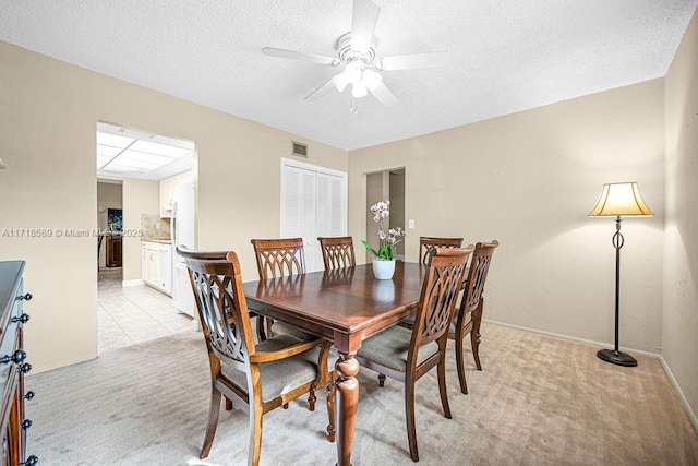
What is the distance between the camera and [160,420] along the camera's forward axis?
5.39 feet

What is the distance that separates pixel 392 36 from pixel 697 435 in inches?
113

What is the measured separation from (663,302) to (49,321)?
16.0 ft

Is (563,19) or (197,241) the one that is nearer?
(563,19)

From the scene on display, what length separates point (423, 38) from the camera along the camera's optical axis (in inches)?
76.9

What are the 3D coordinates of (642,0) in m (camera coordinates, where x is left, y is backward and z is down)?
(-1.67, -1.66, -1.32)

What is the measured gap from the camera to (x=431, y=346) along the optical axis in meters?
1.61

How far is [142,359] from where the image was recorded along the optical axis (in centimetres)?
239

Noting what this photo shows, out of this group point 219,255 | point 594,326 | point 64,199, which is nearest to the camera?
point 219,255

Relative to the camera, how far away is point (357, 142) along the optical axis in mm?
4379

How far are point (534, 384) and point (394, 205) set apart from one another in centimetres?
555

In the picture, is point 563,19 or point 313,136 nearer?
point 563,19

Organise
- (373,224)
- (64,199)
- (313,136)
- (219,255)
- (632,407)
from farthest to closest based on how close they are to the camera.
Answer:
(373,224)
(313,136)
(64,199)
(632,407)
(219,255)

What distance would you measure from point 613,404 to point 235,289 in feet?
7.67

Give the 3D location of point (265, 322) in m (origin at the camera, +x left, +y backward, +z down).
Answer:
(0.61, -2.15, 0.66)

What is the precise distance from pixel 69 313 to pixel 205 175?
5.34 ft

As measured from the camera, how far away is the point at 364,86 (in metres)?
1.93

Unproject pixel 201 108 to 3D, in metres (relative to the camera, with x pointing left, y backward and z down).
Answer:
(1.54, -3.04, -1.29)

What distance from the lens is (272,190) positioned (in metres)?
3.74

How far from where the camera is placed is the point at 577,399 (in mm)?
1847

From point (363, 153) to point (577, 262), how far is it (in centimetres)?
309

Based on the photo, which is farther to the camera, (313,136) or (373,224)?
(373,224)

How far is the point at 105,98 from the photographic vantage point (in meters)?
2.45
